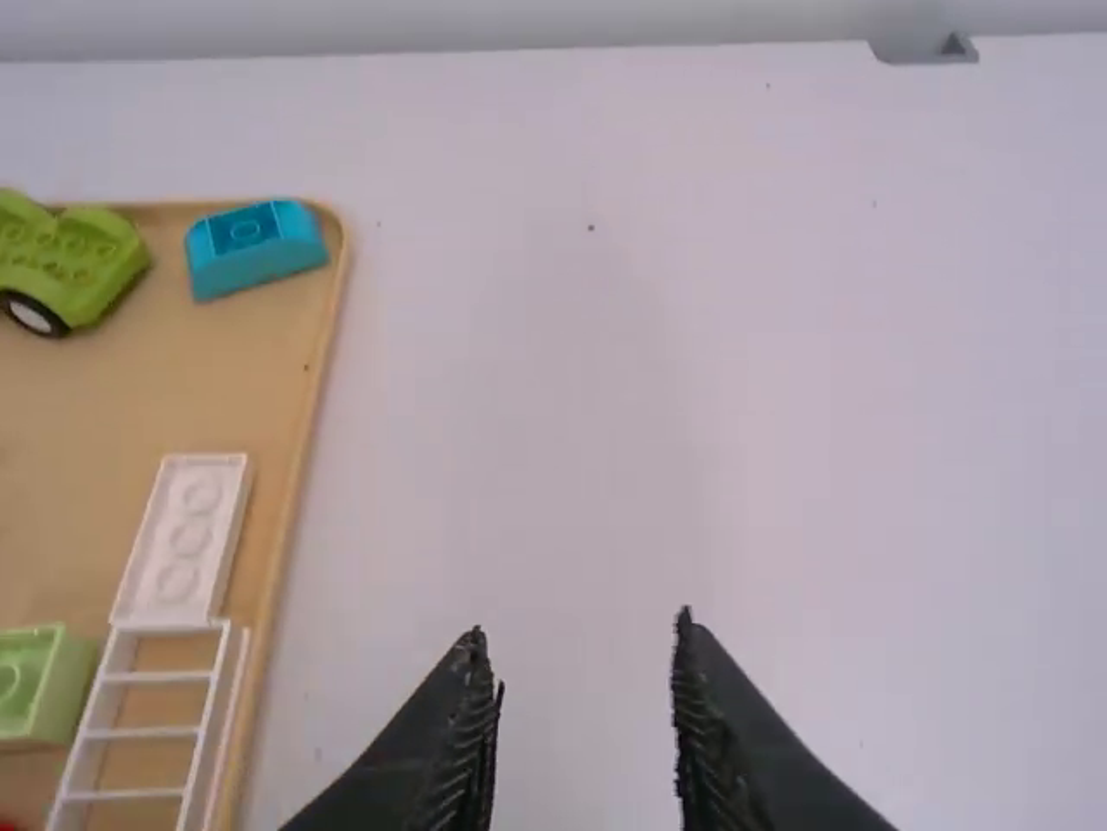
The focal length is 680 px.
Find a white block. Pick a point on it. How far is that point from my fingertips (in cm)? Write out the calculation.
Where the fingertips would meet: pixel (571, 667), depth ≈ 9.5 cm
White block: pixel (175, 579), depth ≈ 22.8 cm
Forward = object depth − fingertip depth = 22.8 − 9.5 = 13.3 cm
Right of the fingertips ≈ -13.4 cm
Down from the fingertips ≈ 1.9 cm
Straight-line distance = √(forward² + right² + down²) = √(13.3² + (-13.4)² + 1.9²) = 19.0 cm
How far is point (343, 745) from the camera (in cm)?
21.1
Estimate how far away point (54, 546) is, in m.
0.249
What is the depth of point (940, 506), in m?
0.256
